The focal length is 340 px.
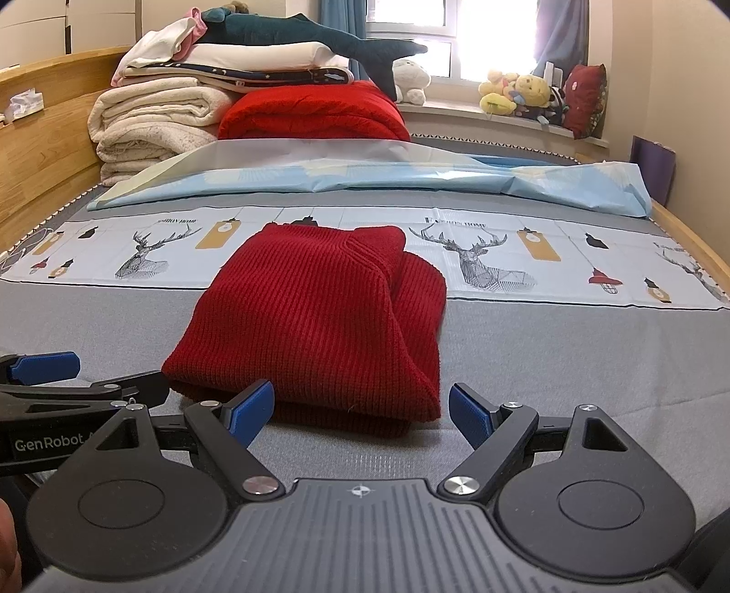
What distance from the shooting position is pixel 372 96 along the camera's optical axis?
0.884m

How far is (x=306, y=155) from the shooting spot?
911 mm

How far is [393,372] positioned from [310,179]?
2.304 ft

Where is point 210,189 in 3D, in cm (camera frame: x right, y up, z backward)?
(-41.1, 31.7, -81.6)

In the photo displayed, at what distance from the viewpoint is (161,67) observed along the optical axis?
0.791 meters

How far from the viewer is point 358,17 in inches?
58.21

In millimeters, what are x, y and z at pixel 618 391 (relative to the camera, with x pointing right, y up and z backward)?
(298, -97, -308)

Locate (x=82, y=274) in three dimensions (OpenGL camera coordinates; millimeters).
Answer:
(-579, 70, -528)

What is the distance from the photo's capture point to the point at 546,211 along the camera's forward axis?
71.6 centimetres

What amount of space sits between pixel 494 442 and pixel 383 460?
0.220m

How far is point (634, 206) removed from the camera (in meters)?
0.739

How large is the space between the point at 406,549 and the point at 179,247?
67.3cm

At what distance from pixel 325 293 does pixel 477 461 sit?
26.4 cm

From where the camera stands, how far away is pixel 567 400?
31.1cm

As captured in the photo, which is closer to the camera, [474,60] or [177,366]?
[177,366]

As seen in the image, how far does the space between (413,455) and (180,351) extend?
0.234m

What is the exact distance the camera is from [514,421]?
0.082 m

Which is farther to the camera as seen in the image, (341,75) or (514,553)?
(341,75)

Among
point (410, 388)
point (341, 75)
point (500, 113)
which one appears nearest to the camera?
point (410, 388)

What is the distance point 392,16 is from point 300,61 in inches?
56.95

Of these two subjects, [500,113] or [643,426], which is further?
[500,113]

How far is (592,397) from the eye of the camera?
308 millimetres

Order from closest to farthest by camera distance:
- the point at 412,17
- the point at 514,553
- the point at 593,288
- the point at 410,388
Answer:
the point at 514,553 < the point at 410,388 < the point at 593,288 < the point at 412,17
